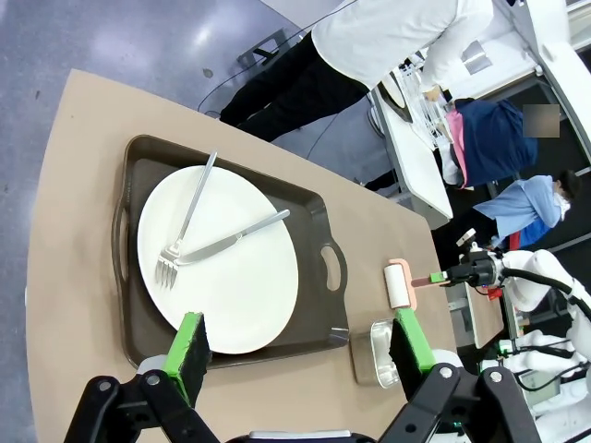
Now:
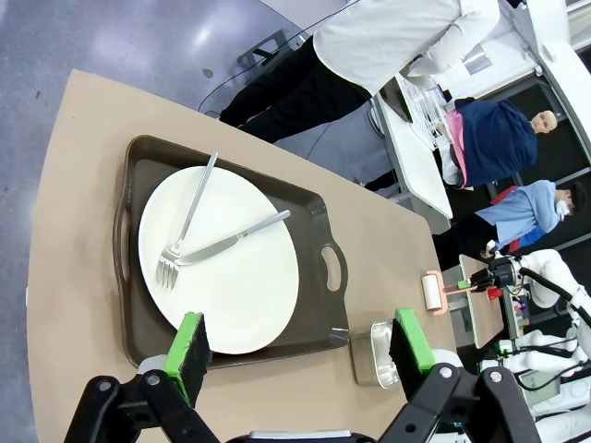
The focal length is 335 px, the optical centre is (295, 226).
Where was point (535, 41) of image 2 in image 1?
[535, 41]
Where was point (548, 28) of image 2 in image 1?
[548, 27]
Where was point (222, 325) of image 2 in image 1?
[221, 325]
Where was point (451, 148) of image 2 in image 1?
[451, 147]
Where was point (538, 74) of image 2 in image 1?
[538, 74]
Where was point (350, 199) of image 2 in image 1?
[350, 199]
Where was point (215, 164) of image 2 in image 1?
[214, 164]
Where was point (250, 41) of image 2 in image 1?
[250, 41]
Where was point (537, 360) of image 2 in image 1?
[537, 360]
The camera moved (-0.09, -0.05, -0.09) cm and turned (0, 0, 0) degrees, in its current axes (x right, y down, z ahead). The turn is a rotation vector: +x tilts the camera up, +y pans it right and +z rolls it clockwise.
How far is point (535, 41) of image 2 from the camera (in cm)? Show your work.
Match in image 1: (535, 41)
Lens distortion: too large to triangulate
Depth ≈ 294.0 cm
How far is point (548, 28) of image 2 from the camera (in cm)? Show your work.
Match in image 1: (548, 27)
Lens distortion: too large to triangulate
Depth ≈ 274.3 cm
